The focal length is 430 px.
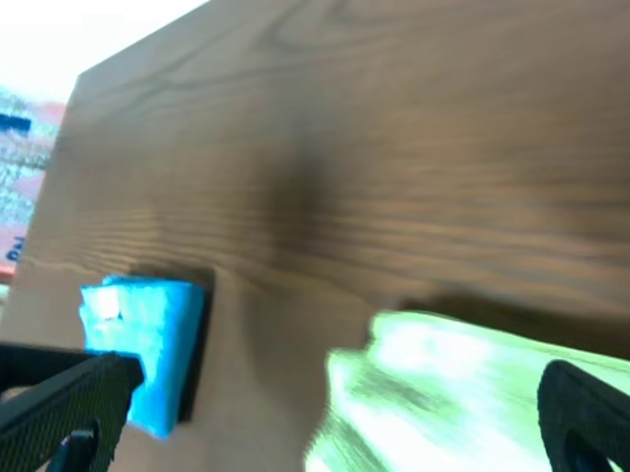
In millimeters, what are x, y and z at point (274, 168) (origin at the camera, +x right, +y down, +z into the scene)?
(-33, -57, 361)

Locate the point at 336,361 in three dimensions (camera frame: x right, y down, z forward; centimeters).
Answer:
(1.2, 7.0, 23.7)

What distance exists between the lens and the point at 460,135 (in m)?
0.260

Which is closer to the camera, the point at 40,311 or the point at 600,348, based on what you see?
the point at 600,348

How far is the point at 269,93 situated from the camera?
394mm

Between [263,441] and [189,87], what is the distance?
38.6cm

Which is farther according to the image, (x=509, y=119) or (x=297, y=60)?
(x=297, y=60)

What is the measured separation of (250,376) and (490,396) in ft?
0.626

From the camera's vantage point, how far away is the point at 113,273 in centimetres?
49.1

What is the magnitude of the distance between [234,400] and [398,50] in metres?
0.287

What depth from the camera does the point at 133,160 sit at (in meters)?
0.534

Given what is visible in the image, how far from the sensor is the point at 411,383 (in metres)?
0.199

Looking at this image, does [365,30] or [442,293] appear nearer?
[442,293]

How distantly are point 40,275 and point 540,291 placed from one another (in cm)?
66.3

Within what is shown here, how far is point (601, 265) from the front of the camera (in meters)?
0.195

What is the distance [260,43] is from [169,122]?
15.0 cm

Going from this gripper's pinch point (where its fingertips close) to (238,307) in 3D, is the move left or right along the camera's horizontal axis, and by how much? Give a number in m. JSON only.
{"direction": "left", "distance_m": 0.064}

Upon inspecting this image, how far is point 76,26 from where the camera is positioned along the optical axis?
2.218 feet

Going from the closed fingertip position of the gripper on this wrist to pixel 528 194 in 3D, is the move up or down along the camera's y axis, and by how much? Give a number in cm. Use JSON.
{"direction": "up", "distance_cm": 5.7}

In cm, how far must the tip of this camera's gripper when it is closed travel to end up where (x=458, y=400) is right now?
11.4

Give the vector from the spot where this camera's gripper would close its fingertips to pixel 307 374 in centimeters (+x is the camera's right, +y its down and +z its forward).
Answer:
(-0.8, 5.8, 19.1)

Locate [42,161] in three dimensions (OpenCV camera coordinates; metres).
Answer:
(-0.584, -0.159, 0.927)

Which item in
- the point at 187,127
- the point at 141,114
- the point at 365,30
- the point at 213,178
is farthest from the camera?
the point at 141,114

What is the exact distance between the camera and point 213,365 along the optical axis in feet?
1.136

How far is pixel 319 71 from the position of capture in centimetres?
35.8

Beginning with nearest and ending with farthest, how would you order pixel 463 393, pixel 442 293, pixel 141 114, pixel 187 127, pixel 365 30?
pixel 463 393 → pixel 442 293 → pixel 365 30 → pixel 187 127 → pixel 141 114
